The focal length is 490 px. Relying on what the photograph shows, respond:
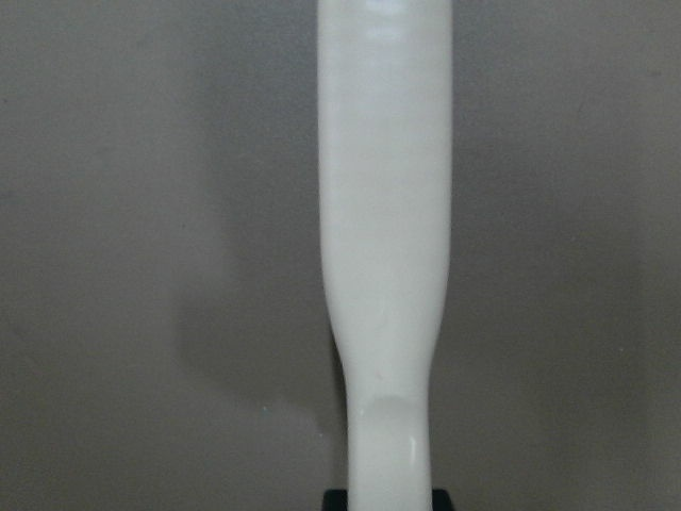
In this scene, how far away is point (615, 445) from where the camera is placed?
0.661 ft

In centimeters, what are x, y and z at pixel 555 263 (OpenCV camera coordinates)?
(8.7, 0.4, 20.1)

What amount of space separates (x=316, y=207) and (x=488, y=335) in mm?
89

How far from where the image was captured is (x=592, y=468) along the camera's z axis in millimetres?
202

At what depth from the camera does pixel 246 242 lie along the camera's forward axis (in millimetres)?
208

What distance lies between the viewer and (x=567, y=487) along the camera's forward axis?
20.3 cm

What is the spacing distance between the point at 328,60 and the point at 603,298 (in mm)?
146

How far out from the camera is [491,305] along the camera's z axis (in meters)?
0.203

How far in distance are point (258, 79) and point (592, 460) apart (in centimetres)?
21.0

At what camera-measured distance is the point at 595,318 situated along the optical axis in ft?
0.659

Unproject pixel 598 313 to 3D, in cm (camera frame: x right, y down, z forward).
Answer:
(10.5, 2.4, 20.1)

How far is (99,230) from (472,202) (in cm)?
15.8

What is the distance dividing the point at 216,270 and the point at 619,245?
16.7 cm

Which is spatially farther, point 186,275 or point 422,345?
point 186,275

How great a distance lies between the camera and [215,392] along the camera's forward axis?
20.9 cm

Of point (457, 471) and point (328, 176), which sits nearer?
point (328, 176)

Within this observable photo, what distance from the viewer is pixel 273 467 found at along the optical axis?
0.209 m

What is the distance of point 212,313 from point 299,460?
72mm

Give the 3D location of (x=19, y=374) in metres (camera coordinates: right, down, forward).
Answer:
(-0.140, 0.052, 0.214)

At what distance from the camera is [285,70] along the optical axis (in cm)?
20.5
